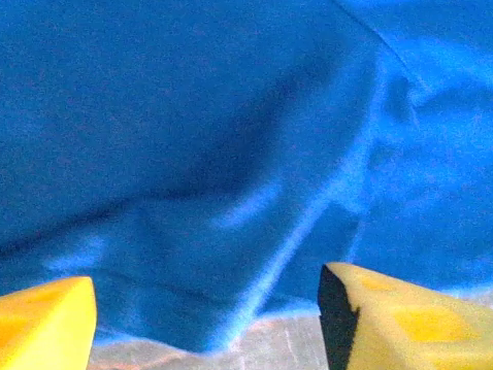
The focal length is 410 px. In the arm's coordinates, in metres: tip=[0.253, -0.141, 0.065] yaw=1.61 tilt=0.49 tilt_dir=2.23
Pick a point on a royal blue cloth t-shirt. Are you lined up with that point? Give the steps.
Royal blue cloth t-shirt: at (185, 93)
Where the gripper would land: (152, 218)
Error right in the image: about 0.014 m
Error up in the image: about 0.040 m
Image right, in the arm's axes = (cos(yaw), sin(yaw)) = (cos(1.61), sin(1.61)) = (-0.039, 0.999)
Image up, in the arm's axes = (-sin(yaw), cos(yaw)) = (-0.999, -0.039)
Move = error right * image right + error up * image up = 0.014 * (-0.039, 0.999) + 0.040 * (-0.999, -0.039) = (-0.041, 0.012) m
New position = tip + move = (0.253, -0.141) + (-0.041, 0.012) = (0.212, -0.129) m
Length of the move = sqrt((-0.041)^2 + 0.012^2) = 0.043 m
Lined up (within 0.02 m)? 0.043 >= 0.02, so no
